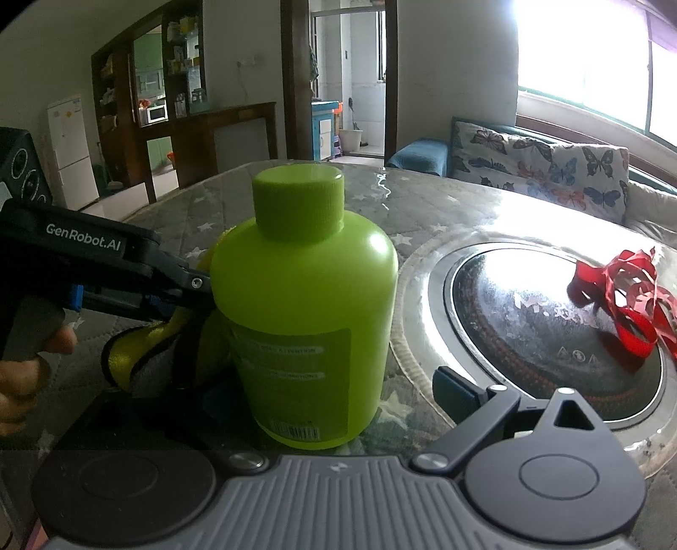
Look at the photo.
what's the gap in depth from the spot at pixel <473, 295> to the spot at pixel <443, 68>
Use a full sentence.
Compared with the spot at pixel <473, 295>, the spot at pixel <443, 68> is farther from the lens by 123.8 centimeters.
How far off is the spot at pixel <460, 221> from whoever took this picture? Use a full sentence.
Relative to the camera, the spot at pixel <460, 221> sits at a depth of 36.6 centimeters.
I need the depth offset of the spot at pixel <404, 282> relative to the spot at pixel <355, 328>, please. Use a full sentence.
Seen from the camera, the spot at pixel <404, 282> lies further off than the spot at pixel <355, 328> by about 16.4 centimeters.
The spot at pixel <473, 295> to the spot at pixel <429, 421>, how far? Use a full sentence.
As the crow flies, the spot at pixel <473, 295> to the spot at pixel <429, 421> is 13.0 centimeters.
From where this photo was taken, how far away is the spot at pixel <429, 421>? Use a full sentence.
The range from the camera to the spot at pixel <429, 421> is 15.5 centimeters.
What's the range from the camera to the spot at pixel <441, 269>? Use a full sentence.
The camera's distance to the spot at pixel <441, 269> comes out to 27.9 centimeters.
